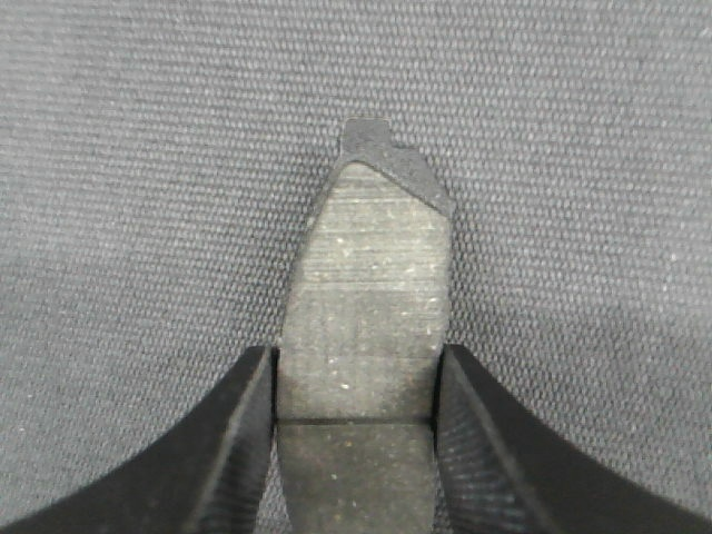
(1) Distance of pixel (46, 453) from the lens, in millimeters? Roughly is fine. Tell me briefly.
Solution: Its depth is about 168 mm.
(2) Would you say pixel (129, 86) is behind pixel (587, 487), depth-wise, from the camera's view?
Solution: yes
(3) Give me the range from the camera to pixel (249, 220). Measure in millimeters. Roughly is fine. Tell me briefly.
Solution: It's about 150 mm away.
(4) How far away does pixel (166, 487) sit from the point where this was shot, in millimeters? Roughly is fine. Tell me briefly.
Solution: Around 67 mm.
(5) Which is the closer of the two, pixel (160, 17) or pixel (414, 381)? Tell me briefly.
Solution: It looks like pixel (414, 381) is nearer.
(6) distance pixel (587, 487) and pixel (129, 86)
Measure in millimeters. Roughly is fine. Tell me briefly.
Solution: About 142 mm.
